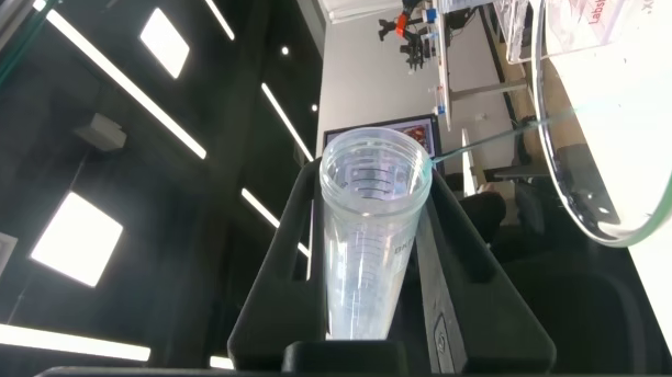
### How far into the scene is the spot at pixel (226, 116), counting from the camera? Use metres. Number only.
4.66

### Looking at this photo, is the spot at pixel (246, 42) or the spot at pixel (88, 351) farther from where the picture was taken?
spot at pixel (246, 42)

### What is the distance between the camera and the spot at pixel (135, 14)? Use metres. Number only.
3.80

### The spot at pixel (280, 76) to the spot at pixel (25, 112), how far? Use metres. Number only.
3.28

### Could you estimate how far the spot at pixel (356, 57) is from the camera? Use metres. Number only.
4.22

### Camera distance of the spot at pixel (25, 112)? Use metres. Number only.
2.96

